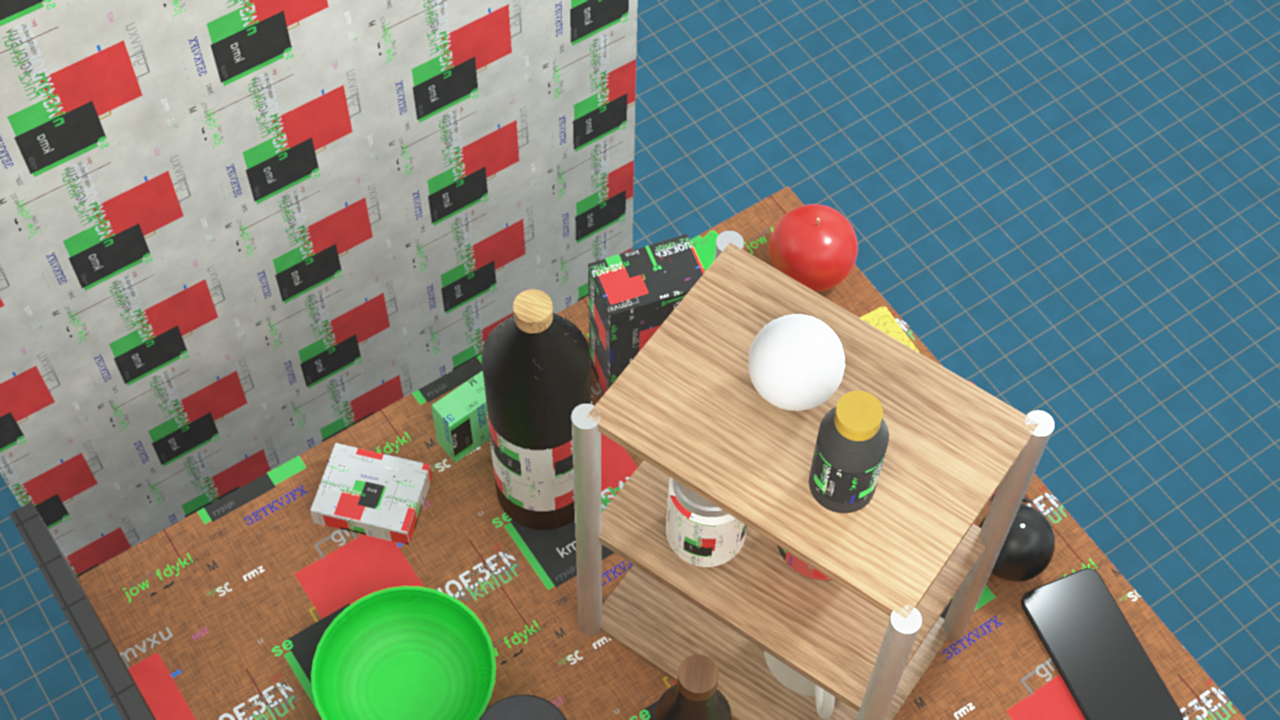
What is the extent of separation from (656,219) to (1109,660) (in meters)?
1.21

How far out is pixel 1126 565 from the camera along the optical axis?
94.81 inches

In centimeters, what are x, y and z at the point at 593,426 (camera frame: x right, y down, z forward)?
(-3.2, 4.6, 130.6)

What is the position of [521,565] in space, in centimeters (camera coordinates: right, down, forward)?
(-10.6, 18.3, 166.7)

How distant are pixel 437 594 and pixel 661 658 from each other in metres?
0.20

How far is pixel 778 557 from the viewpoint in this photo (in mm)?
1460

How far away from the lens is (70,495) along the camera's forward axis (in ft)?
6.88

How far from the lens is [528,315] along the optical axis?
1.43 metres

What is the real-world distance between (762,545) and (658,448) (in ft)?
0.67

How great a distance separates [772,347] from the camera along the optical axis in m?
1.27

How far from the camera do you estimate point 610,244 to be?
2.38 metres

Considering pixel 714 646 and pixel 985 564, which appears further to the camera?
pixel 714 646

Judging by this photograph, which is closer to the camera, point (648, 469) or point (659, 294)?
point (648, 469)

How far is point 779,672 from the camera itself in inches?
62.59

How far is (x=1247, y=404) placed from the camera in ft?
8.30

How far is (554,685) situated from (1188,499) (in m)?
1.17

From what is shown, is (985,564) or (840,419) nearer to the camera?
(840,419)
